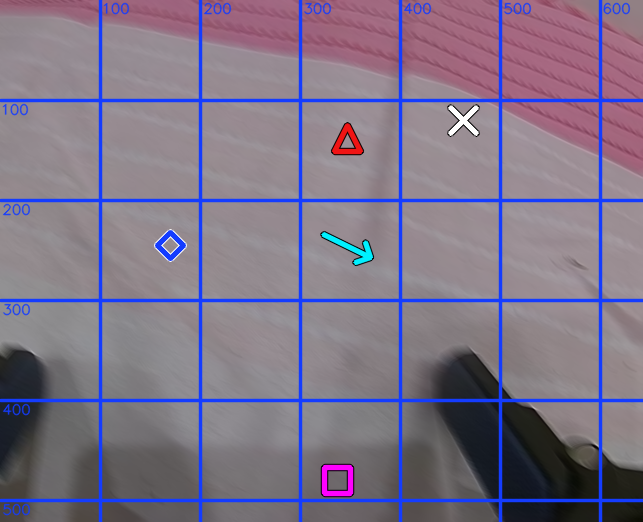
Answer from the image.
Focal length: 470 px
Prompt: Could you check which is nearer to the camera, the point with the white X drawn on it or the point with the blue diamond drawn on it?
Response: The point with the blue diamond drawn on it.

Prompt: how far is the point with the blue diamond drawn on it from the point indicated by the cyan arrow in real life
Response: 0.058 m.

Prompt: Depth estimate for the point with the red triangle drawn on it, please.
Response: 0.160 m.

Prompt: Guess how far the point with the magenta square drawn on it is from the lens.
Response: 0.101 m.

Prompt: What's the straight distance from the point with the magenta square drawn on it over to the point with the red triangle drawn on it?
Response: 0.111 m.

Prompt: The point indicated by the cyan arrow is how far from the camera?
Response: 0.135 m.

